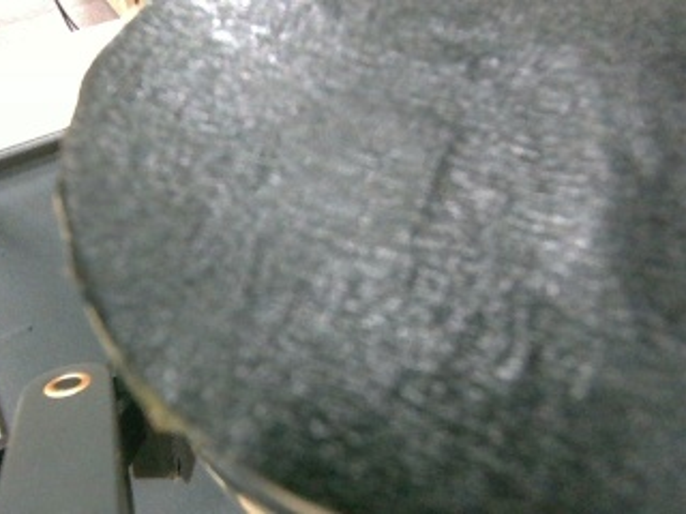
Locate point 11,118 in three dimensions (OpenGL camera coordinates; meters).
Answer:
(-0.155, 0.065, -0.211)

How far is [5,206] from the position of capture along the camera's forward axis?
0.196 m

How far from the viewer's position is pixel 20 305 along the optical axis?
6.74 inches

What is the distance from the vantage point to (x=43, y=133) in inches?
8.41

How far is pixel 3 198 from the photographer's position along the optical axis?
0.651 feet

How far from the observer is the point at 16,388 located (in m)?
0.155

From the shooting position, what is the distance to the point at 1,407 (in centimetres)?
15.3

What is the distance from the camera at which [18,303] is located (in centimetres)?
17.2

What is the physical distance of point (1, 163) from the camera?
205mm

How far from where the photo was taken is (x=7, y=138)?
20.7cm
